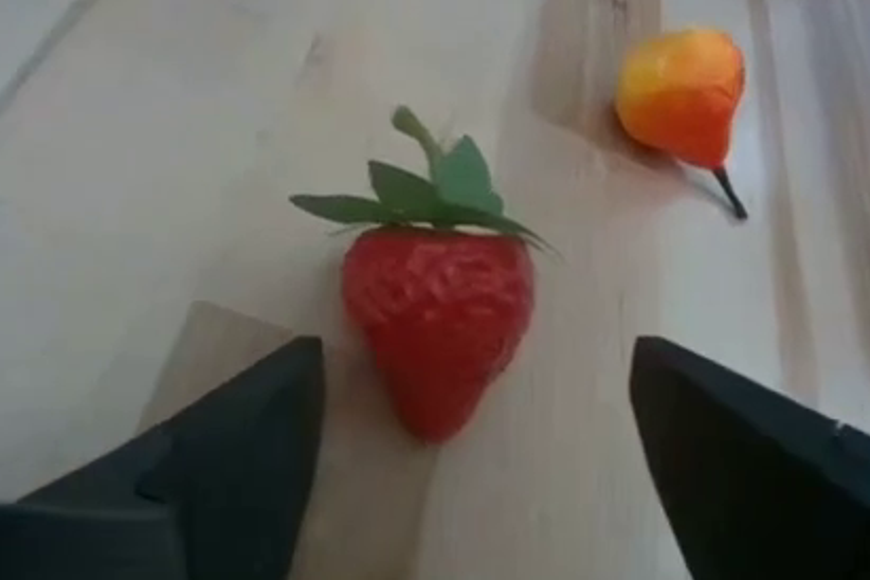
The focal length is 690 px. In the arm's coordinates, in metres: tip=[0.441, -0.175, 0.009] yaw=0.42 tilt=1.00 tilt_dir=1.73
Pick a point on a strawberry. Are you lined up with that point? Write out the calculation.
Strawberry: at (441, 327)
Going straight down, the gripper lands at: (491, 367)
Offset right in the picture ≈ -0.013 m
Offset up in the picture ≈ 0.001 m
Picture right, in the arm's axes = (cos(yaw), sin(yaw)) = (cos(0.42), sin(0.42)) = (0.913, 0.408)
Picture up, in the arm's axes = (-sin(yaw), cos(yaw)) = (-0.408, 0.913)
Move = offset right × picture right + offset up × picture up = -0.013 × (0.913, 0.408) + 0.001 × (-0.408, 0.913) = (-0.012, -0.004) m
New position = tip + move = (0.441, -0.175) + (-0.012, -0.004) = (0.429, -0.179) m
Distance to move = √((-0.012)² + (-0.004)²) = 0.013 m
Lined up (within 0.02 m)? 0.013 < 0.02, so yes
